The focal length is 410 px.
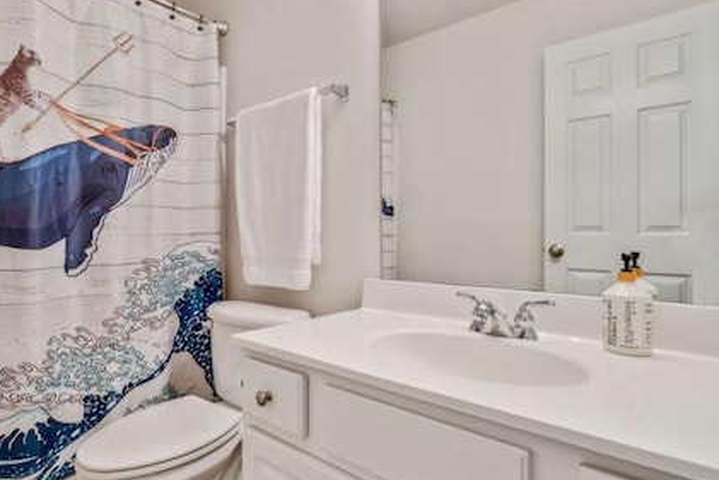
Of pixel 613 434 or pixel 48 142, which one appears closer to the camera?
pixel 613 434

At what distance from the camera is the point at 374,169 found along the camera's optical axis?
4.29ft

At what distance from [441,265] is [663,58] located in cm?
65

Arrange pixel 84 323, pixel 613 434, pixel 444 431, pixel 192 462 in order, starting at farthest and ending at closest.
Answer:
pixel 84 323
pixel 192 462
pixel 444 431
pixel 613 434

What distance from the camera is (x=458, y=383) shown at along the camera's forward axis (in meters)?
0.68

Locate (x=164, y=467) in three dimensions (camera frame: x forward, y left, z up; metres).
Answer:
(1.06, 0.53, -0.61)

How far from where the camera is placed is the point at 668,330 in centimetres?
88

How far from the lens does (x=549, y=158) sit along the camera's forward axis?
3.37 feet

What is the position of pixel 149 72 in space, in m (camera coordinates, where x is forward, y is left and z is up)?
(1.50, 0.83, 0.65)

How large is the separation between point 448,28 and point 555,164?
1.60 ft

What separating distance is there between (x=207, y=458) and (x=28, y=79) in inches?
51.5

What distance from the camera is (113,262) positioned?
1397mm

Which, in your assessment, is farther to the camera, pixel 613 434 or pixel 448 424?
pixel 448 424

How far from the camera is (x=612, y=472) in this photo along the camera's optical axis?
521mm

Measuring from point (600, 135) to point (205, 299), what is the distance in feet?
4.70

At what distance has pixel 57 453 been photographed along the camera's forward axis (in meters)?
1.27

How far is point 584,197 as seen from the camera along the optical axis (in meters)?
0.99

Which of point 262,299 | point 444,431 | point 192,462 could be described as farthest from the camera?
point 262,299

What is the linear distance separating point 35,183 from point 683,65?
1.72 m

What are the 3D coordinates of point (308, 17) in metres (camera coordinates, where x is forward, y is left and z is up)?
(1.44, 0.19, 0.79)

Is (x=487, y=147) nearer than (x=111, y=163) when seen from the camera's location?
Yes

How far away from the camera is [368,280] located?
1280mm

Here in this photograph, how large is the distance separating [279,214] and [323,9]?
72cm
